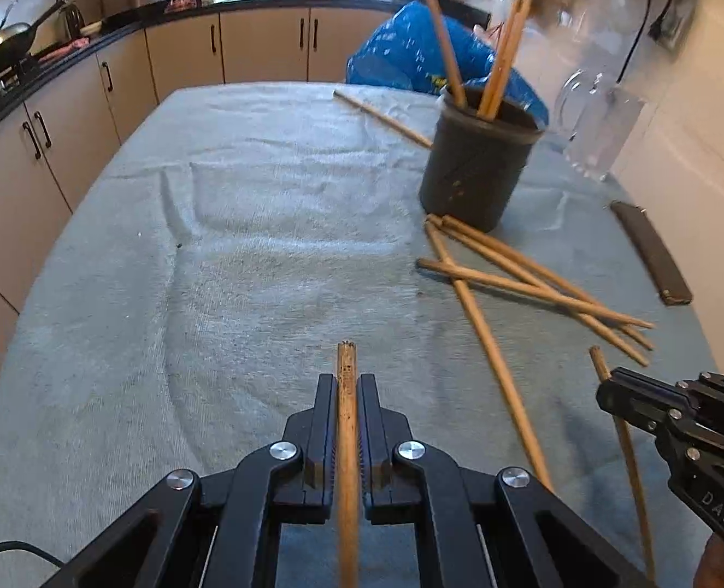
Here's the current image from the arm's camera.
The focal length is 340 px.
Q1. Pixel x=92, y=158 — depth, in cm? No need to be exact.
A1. Roughly 82 cm.

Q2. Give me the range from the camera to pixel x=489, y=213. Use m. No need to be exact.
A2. Around 0.25 m.

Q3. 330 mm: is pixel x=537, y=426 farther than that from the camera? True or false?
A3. False

